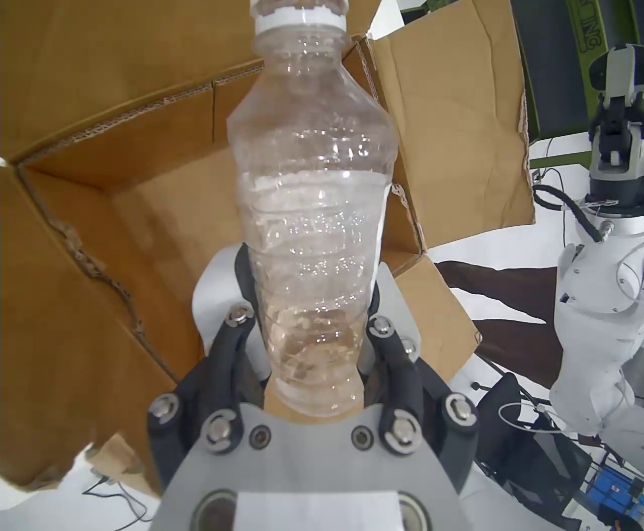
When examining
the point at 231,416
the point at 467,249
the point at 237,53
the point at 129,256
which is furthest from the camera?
the point at 467,249

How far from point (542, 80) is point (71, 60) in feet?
4.28

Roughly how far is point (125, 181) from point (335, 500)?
0.36m

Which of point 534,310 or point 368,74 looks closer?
point 368,74

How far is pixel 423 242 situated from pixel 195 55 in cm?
27.8

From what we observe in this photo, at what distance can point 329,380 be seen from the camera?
11.2 centimetres

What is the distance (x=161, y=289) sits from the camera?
29.3cm

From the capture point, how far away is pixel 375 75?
23.0 cm

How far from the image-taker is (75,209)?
19.3cm

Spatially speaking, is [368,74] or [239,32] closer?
[239,32]

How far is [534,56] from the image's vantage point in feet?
2.49

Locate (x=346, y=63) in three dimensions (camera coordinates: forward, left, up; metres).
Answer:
(0.238, -0.034, 0.210)

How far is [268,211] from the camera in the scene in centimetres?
8.4

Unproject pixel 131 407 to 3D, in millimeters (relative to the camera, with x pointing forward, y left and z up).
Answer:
(141, 112, -86)

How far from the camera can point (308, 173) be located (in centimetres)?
7.8

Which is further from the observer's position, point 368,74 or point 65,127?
point 368,74

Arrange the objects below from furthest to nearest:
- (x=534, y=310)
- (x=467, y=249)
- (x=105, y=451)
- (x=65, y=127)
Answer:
(x=467, y=249) > (x=534, y=310) > (x=65, y=127) > (x=105, y=451)

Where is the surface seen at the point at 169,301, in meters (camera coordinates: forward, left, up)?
(0.299, 0.182, -0.043)

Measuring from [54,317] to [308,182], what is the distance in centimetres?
16.0

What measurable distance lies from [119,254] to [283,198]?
24.1cm

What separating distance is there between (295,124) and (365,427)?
3.48 inches

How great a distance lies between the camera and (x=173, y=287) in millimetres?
328

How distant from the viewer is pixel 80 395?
11.5 centimetres
